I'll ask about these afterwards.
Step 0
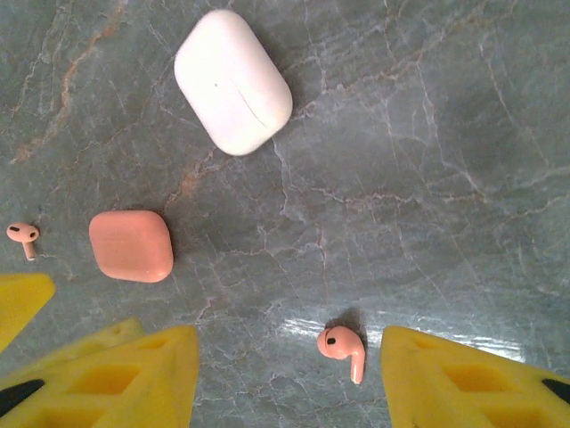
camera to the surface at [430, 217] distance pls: 15 cm
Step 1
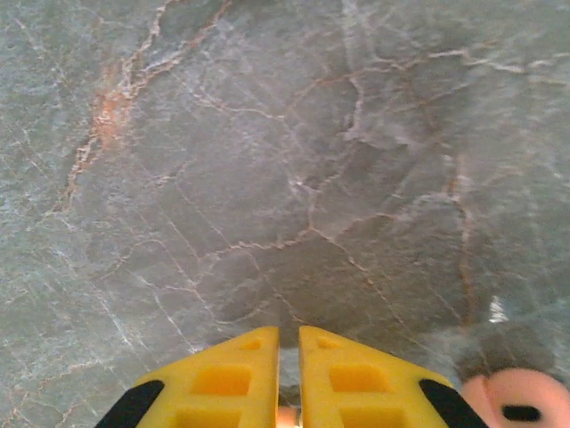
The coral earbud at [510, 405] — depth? 7 cm
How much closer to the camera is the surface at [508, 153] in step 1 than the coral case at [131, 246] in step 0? 14 cm
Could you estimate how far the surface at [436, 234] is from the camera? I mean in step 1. 8 cm
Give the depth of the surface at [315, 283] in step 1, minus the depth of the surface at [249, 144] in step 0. -7 cm
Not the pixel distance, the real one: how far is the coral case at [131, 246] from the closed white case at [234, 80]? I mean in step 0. 12 cm
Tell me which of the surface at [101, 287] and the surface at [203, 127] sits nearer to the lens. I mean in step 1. the surface at [203, 127]
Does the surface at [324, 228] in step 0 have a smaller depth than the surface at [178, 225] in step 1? no
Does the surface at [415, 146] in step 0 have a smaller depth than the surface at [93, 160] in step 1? no
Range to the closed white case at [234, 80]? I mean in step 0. 15 cm
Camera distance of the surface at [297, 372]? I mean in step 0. 20 cm
